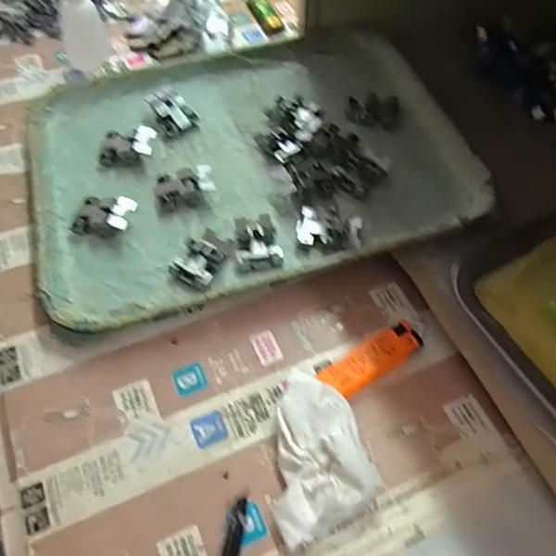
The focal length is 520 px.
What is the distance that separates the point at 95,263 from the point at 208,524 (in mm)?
198

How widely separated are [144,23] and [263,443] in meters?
0.45

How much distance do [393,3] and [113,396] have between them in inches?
16.85

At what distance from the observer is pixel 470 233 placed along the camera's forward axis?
371mm

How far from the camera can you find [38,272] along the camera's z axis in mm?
367

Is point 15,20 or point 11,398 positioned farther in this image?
point 15,20

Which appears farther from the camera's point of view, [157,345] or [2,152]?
[2,152]

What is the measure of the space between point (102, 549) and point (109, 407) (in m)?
0.08

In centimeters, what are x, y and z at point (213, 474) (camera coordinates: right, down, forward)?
(-3.8, 11.7, 31.0)

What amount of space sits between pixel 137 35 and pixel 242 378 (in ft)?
1.29

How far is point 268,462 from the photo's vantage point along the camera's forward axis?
1.033ft

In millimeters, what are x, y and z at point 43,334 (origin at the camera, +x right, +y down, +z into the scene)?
(-160, 38, 353)

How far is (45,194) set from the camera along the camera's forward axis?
1.341 ft

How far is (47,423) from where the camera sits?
326 millimetres

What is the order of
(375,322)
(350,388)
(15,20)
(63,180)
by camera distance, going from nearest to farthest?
(350,388)
(375,322)
(63,180)
(15,20)

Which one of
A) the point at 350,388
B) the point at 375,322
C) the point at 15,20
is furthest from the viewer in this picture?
the point at 15,20

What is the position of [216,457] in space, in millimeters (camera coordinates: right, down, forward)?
(-37, 109, 316)

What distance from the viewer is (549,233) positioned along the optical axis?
37.2 centimetres

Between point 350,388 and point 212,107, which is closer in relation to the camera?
point 350,388

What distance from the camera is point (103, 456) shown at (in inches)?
12.34

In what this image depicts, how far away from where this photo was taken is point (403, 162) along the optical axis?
428mm

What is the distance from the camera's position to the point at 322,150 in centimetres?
43.1

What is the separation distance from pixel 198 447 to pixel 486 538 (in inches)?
6.85
